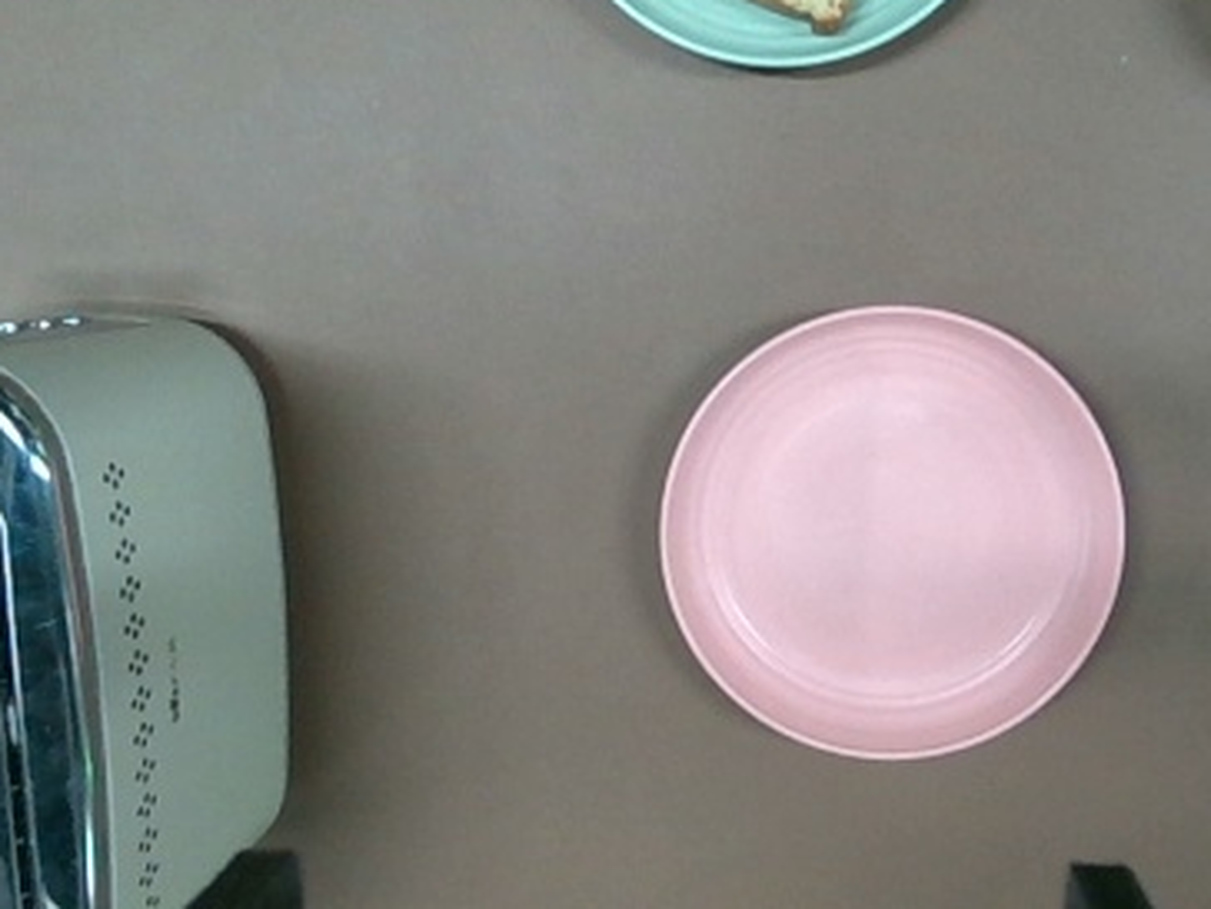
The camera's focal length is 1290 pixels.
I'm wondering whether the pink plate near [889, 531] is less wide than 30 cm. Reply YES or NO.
YES.
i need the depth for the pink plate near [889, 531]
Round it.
Around 0.57 m.
